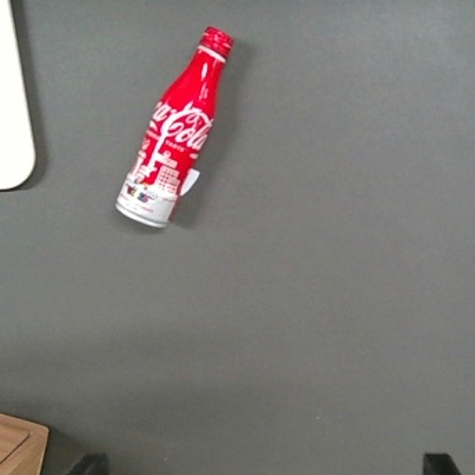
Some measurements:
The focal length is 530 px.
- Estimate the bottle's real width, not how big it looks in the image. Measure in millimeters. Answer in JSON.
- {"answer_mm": 53}
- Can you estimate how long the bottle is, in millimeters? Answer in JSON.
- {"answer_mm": 192}
